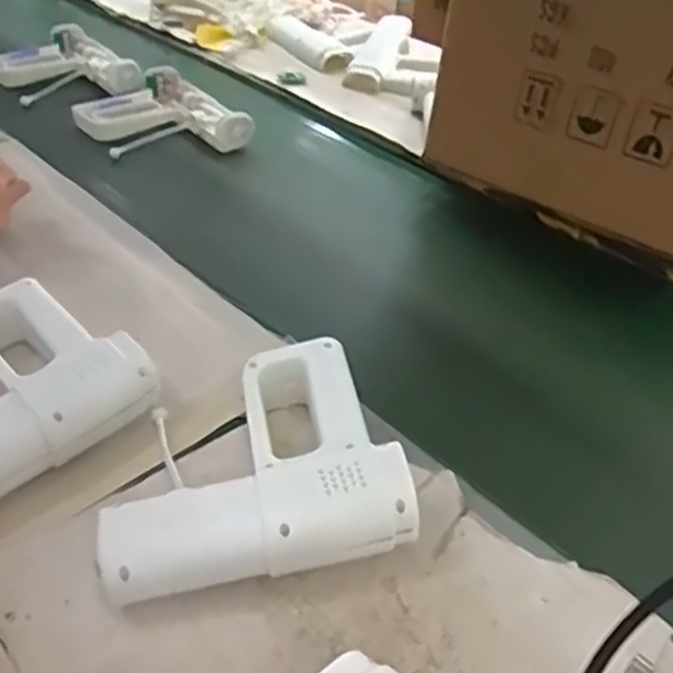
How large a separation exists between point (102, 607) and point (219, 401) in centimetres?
20.5

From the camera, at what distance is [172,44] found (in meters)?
1.575

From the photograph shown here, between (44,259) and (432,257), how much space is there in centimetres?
52.1

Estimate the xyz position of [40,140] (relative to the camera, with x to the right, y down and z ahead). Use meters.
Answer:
(-0.483, -0.319, 1.218)

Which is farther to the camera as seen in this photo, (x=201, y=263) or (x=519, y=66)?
(x=201, y=263)

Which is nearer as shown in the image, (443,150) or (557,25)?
(557,25)

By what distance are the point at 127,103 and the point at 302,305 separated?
17.94 inches

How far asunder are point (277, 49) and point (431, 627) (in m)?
1.194

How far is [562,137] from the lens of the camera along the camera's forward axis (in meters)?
0.844

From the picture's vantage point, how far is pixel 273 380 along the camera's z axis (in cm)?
61.0

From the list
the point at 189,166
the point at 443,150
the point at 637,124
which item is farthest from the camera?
the point at 189,166

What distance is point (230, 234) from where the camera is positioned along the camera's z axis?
125.3 cm

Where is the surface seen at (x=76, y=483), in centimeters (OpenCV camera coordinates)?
(-20.3, 11.5, 56.9)

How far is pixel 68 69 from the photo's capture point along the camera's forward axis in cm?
127.4

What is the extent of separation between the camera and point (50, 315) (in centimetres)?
72.2

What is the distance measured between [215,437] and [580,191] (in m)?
0.491

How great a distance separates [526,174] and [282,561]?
1.912ft

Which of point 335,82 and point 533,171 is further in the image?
point 335,82

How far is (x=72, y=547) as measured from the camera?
1.704ft

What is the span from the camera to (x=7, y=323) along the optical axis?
2.246ft

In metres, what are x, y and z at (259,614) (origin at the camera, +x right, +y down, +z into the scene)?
(-0.050, 0.183, 0.482)

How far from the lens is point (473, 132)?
0.938 metres

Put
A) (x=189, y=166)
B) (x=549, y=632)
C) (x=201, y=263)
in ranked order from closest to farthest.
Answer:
(x=549, y=632) < (x=189, y=166) < (x=201, y=263)
